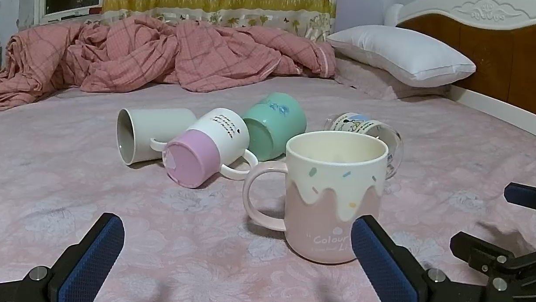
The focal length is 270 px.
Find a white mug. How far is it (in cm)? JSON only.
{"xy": [216, 140], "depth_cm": 33.4}
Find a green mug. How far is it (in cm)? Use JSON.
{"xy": [276, 118], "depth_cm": 38.8}
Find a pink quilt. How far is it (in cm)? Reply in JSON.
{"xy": [204, 57], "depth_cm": 102.9}
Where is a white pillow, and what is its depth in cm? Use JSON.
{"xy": [420, 61], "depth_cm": 73.2}
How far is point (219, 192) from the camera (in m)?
0.32
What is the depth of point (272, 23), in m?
1.26
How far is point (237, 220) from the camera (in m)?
0.26
